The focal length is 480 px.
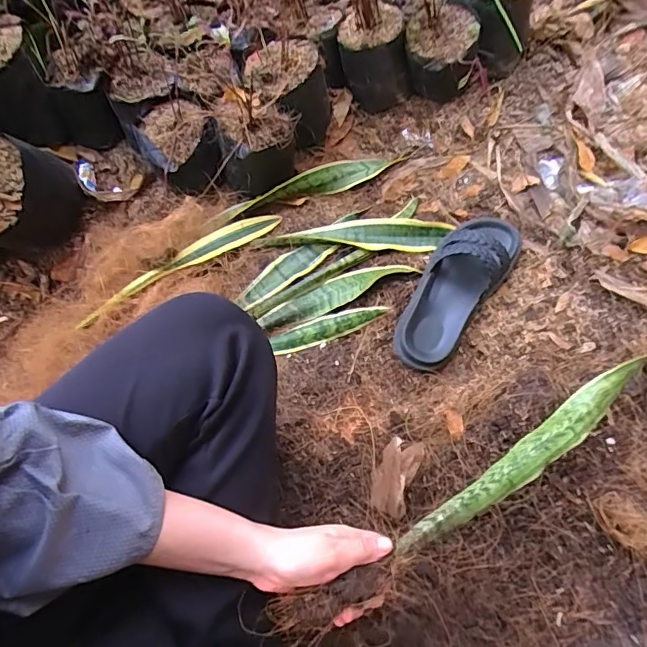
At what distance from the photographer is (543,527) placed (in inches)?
20.15

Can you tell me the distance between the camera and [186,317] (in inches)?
18.00

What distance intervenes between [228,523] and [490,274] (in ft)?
1.45

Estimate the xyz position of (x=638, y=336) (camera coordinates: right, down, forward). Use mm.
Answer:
(399, 17, 607)

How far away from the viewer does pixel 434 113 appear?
774mm

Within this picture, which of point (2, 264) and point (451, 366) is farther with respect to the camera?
point (2, 264)

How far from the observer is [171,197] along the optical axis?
0.75 m

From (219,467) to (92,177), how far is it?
593mm

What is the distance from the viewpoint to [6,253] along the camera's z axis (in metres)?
0.74

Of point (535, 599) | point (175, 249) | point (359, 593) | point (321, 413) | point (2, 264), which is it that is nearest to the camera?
point (359, 593)

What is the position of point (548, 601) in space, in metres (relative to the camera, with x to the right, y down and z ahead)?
(0.229, 0.281, 0.486)

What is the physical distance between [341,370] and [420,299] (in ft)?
0.47

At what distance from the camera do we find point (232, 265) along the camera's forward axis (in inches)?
27.41

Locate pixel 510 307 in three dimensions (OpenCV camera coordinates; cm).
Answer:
(26.0, -2.3, 66.6)

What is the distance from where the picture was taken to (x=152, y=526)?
0.37m

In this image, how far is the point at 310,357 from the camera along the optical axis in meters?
0.65

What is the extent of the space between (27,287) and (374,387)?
0.56 metres

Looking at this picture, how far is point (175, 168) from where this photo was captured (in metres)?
0.70

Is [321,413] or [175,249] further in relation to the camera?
[175,249]

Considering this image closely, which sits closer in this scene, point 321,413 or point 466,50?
point 321,413

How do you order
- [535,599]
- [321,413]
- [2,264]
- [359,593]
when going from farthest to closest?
[2,264] → [321,413] → [535,599] → [359,593]

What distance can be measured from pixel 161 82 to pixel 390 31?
1.144ft

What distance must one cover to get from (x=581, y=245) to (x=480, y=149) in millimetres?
224
